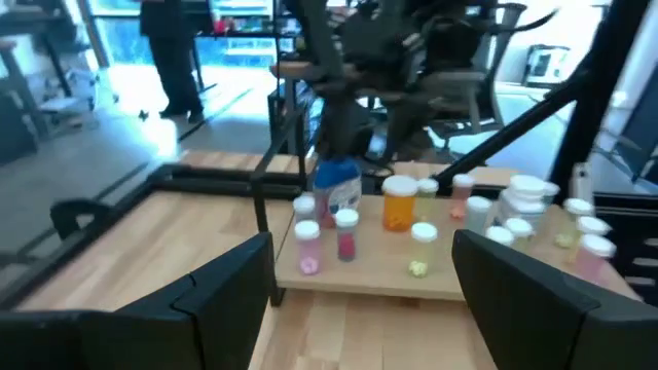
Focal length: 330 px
The left-right offset of the bottle at (x=336, y=183) with respect to the end effector is 6 mm left.
Projected onto the approach axis, the distance from the fingertips to the bottle at (x=336, y=183) comes to 306 mm.
